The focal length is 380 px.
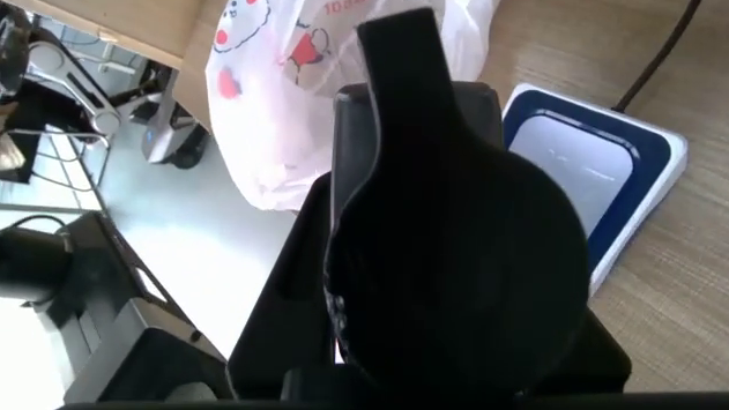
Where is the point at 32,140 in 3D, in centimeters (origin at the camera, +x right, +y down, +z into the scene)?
(-209.1, -41.0, 235.6)

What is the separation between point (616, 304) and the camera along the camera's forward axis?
241mm

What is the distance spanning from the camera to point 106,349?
38.5 centimetres

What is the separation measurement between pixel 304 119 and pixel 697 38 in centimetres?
32.3

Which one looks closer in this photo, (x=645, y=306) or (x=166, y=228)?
(x=645, y=306)

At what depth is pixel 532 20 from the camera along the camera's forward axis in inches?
11.40

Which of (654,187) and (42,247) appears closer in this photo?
(654,187)

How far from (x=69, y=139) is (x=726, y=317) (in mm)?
3546

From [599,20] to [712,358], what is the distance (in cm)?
22.5

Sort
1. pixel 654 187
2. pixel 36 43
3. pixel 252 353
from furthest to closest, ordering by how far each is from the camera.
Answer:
pixel 36 43 → pixel 654 187 → pixel 252 353

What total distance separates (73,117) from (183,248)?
1346 millimetres

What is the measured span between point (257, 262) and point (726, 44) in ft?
5.139

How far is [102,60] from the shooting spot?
7.815 ft

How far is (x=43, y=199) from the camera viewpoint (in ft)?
8.128

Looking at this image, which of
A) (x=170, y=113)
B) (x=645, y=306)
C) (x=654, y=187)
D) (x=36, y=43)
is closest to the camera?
(x=654, y=187)

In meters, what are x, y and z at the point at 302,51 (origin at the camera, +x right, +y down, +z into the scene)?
(-0.069, -0.172, 0.418)

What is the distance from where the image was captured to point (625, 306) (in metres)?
0.238

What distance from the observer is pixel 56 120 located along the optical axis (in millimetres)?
2379

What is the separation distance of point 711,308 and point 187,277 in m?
2.014

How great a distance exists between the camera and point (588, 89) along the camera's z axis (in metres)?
0.261

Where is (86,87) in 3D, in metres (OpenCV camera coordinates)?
(-1.138, -0.483, 1.526)

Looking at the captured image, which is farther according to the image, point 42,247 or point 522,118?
point 42,247

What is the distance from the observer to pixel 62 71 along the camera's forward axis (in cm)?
144.3
